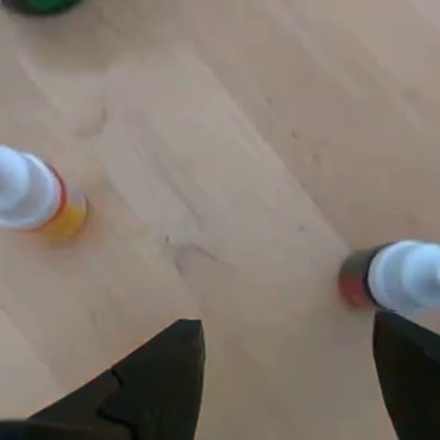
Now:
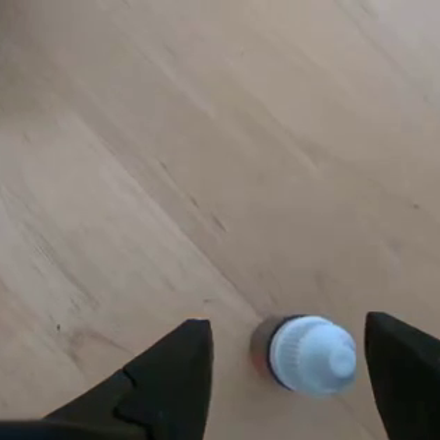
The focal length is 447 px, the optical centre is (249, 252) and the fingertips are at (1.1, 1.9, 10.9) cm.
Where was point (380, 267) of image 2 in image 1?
out of view
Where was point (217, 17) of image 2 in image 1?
out of view
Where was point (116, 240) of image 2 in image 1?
[222, 167]
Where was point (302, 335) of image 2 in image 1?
[405, 255]
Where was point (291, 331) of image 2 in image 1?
[392, 253]
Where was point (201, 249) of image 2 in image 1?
[300, 182]
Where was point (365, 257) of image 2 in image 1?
out of view
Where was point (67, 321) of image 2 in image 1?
[175, 235]
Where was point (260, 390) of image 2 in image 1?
[348, 314]
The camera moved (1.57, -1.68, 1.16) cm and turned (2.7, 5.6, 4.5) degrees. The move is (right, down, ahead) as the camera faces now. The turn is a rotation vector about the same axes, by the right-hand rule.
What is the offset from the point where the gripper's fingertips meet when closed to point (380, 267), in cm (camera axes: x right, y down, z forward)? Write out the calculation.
In image 1: out of view, so can't triangulate
Depth: about 15.3 cm
Right of the camera = (x - centre x) * depth / focal length = (380 - 249) * 15.3 / 447 = 4.5 cm
Down from the camera = (y - centre y) * depth / focal length = (267 - 252) * 15.3 / 447 = 0.5 cm
From the fingertips = (right, down, depth) - fingertips = (4.5, 0.5, 15.3) - (1.1, 1.9, 10.9) = (3.4, -1.4, 4.4) cm
Between the fingers? no
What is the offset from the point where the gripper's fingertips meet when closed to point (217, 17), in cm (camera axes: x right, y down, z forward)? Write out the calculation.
In image 1: out of view, so can't triangulate
Depth: about 16.1 cm
Right of the camera = (x - centre x) * depth / focal length = (217 - 249) * 16.1 / 447 = -1.2 cm
Down from the camera = (y - centre y) * depth / focal length = (17 - 252) * 16.1 / 447 = -8.5 cm
From the fingertips = (right, down, depth) - fingertips = (-1.2, -8.5, 16.1) - (1.1, 1.9, 10.9) = (-2.3, -10.4, 5.2) cm
Between the fingers? no
